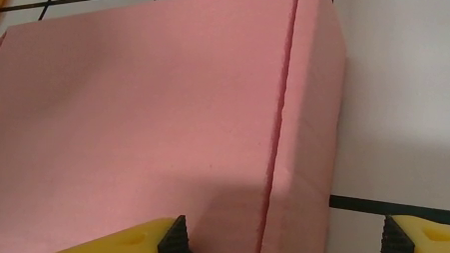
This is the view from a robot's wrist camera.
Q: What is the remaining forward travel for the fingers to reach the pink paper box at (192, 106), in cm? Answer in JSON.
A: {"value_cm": 2.9}
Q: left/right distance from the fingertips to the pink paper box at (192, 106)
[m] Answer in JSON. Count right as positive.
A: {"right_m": -0.026}
